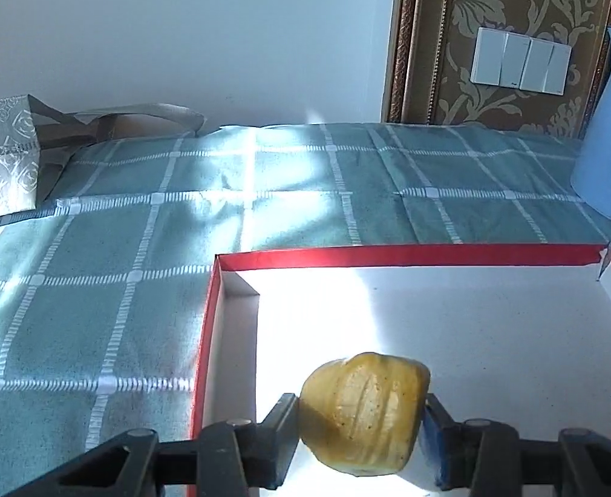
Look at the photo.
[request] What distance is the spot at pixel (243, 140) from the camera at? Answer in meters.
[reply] About 0.525 m.
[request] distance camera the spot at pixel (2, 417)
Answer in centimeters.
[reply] 22.4 cm, roughly.
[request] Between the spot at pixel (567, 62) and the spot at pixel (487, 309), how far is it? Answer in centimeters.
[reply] 54.3 cm
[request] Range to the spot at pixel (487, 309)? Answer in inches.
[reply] Roughly 11.8 in from the viewpoint.
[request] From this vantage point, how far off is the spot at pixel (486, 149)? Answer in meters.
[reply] Estimated at 0.540 m.
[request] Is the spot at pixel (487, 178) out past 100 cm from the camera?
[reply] No.
